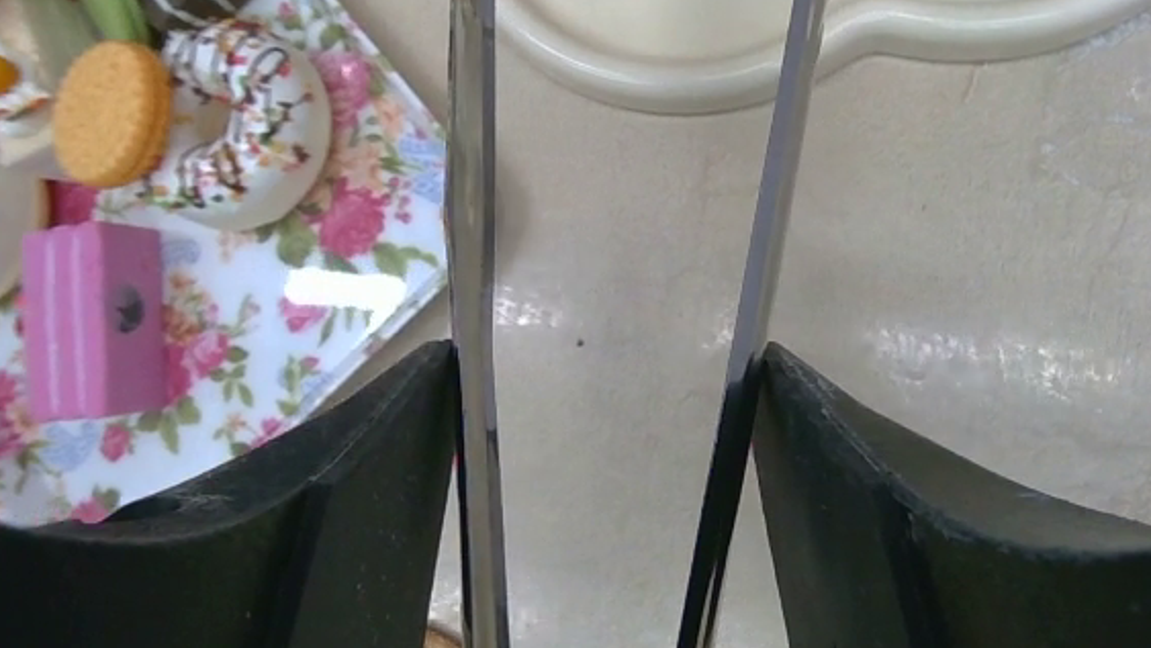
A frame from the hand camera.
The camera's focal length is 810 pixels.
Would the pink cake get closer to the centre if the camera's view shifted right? No
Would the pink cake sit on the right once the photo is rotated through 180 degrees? Yes
